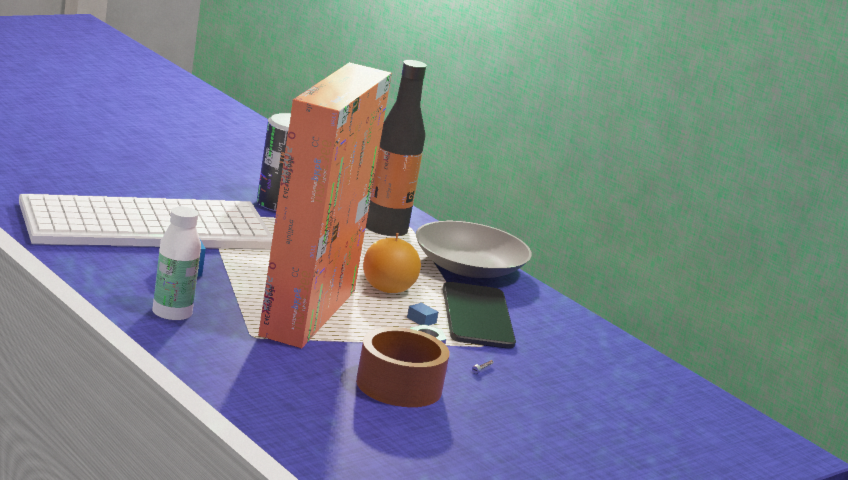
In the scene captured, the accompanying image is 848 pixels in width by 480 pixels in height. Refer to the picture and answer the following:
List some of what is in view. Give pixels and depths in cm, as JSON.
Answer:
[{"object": "phone", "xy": [478, 315], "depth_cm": 191.7}, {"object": "bottle", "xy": [399, 157], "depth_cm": 208.9}]

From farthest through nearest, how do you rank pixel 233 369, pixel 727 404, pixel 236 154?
pixel 236 154 → pixel 727 404 → pixel 233 369

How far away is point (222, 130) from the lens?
2417 millimetres

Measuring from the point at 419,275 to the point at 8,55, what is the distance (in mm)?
932

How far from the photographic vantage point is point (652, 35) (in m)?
2.20

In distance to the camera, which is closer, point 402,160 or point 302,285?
point 302,285

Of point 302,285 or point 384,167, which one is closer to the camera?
point 302,285

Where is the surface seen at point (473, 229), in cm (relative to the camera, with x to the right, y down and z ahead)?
(6.6, -1.4, 213.4)

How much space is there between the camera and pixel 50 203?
1.99 meters

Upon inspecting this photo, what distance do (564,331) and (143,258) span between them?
51.6 cm

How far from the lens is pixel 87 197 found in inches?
79.84

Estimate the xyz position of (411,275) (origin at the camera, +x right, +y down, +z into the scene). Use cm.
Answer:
(-1.5, 4.3, 192.9)

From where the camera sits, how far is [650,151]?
2.23m

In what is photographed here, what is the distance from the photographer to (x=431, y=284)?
200.2cm

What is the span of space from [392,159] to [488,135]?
413 millimetres

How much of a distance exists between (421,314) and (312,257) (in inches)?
7.89

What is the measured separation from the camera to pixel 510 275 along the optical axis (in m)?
2.08

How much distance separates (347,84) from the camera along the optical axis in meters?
1.76
